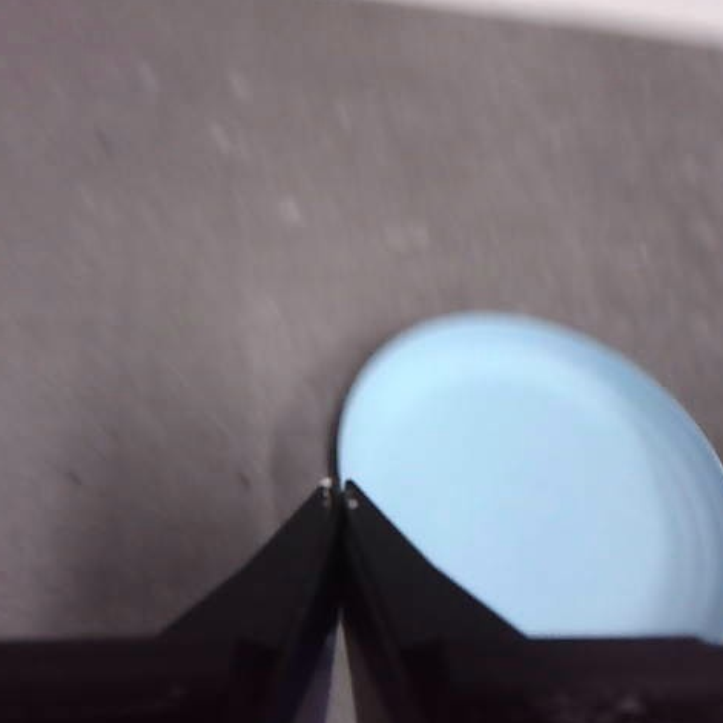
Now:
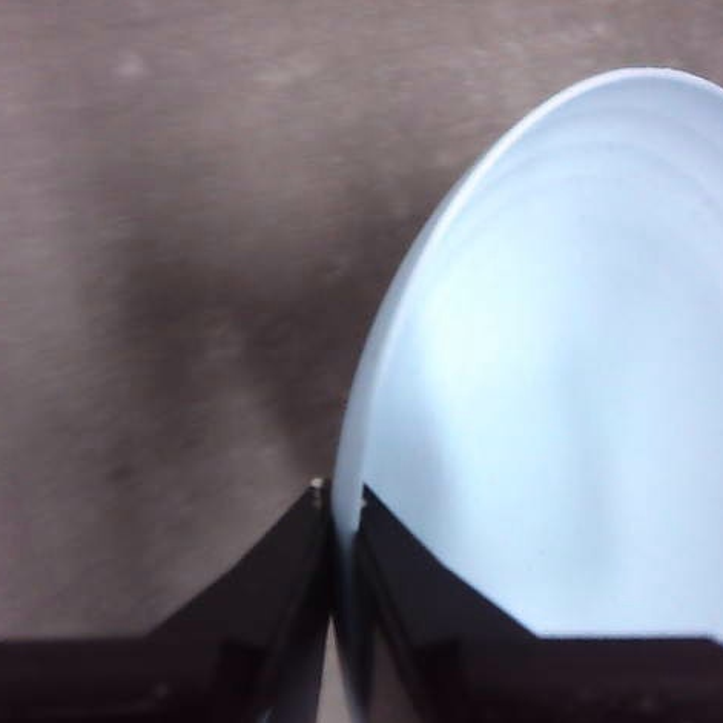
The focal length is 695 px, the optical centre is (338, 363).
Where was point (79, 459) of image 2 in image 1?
[193, 464]
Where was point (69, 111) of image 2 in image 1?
[229, 214]
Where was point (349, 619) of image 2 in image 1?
on the gripper
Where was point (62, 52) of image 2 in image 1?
[230, 176]
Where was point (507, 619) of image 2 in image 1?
on the gripper
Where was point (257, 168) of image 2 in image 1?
[370, 279]
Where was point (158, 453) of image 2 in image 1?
[262, 473]
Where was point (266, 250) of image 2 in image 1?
[371, 338]
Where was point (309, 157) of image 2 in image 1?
[412, 280]
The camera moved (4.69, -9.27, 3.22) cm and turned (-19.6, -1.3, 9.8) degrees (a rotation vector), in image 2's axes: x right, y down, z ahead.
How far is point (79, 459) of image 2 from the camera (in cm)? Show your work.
Same point in image 1: (193, 464)
Lens distortion: small
Without the rotation = (193, 464) rotated by (19.6, 1.3, -9.8) degrees = (208, 247)
Disparity in y = 247 - 459 = -212 px
Pixels from centre = 247 - 363 = -116 px
Depth = (focal length * move down - pixels from centre * move ahead) / disparity = (695 * (-9.27) - (-116) * 3.22) / (-212) = (-6442.65 - (-373.52)) / (-212) = -6069.13 / (-212) = 28.6 cm
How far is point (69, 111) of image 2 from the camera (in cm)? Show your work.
Same point in image 1: (229, 214)
Lens distortion: small
Without the rotation = (229, 214) rotated by (19.6, 1.3, -9.8) degrees = (181, -40)
Disparity in y = -40 - 111 = -151 px
Pixels from centre = -40 - 363 = -403 px
Depth = (focal length * move down - pixels from centre * move ahead) / disparity = (695 * (-9.27) - (-403) * 3.22) / (-151) = (-6442.65 - (-1297.66)) / (-151) = -5144.99 / (-151) = 34.1 cm
